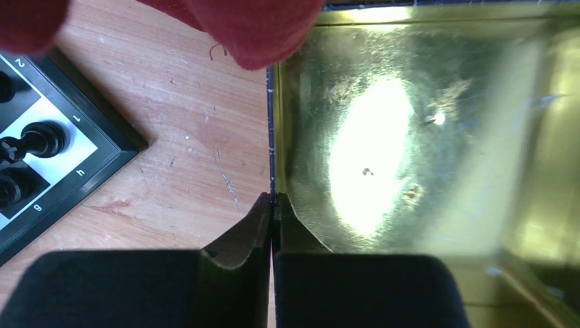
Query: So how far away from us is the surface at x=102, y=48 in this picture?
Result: 14.7 cm, roughly.
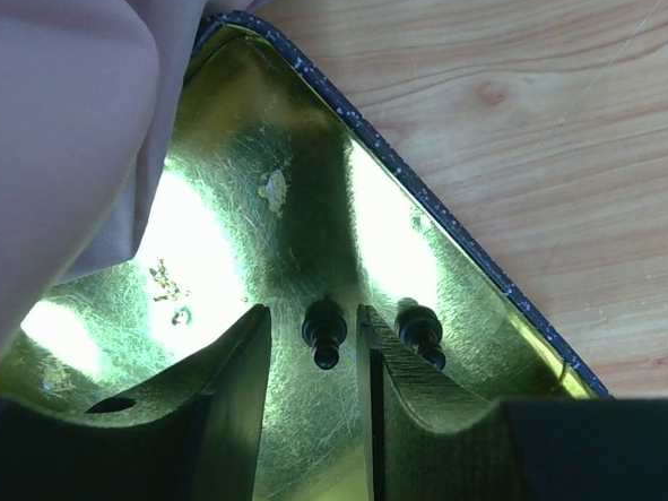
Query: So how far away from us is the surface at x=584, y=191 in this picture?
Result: 16.4 cm, roughly.
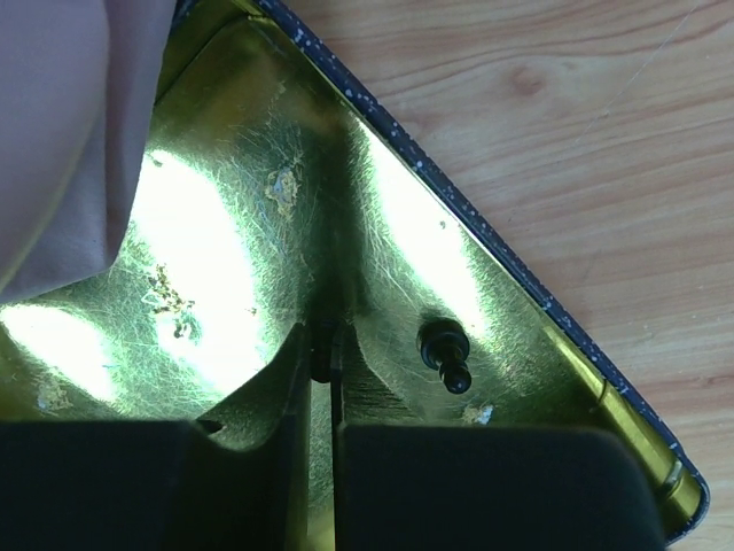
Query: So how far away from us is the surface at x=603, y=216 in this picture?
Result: 15.4 cm, roughly.
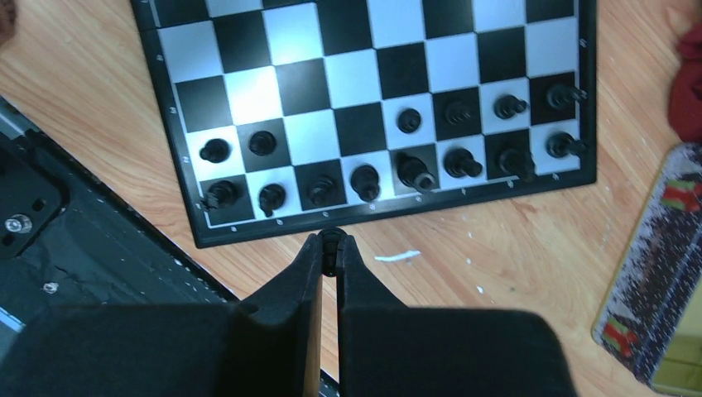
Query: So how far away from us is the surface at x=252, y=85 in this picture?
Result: 22.0 cm, roughly.
